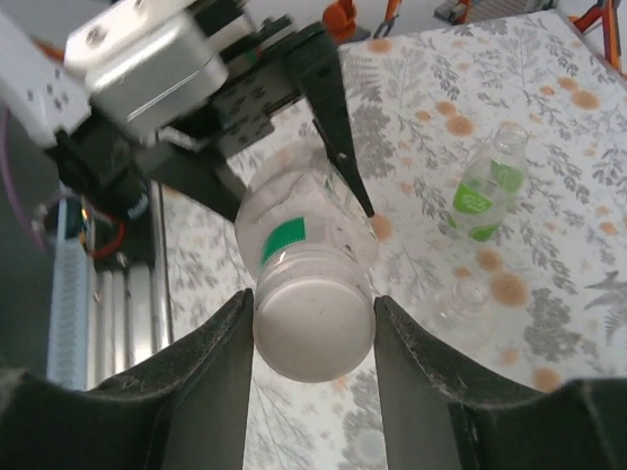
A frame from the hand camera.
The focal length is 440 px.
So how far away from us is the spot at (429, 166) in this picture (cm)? 60.5 cm
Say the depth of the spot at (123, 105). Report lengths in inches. 5.9 in
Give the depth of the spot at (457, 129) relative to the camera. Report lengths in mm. 640 mm
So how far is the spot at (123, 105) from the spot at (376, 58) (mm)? 657 mm
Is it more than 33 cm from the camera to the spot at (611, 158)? Yep
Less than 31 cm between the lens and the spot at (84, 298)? Nope
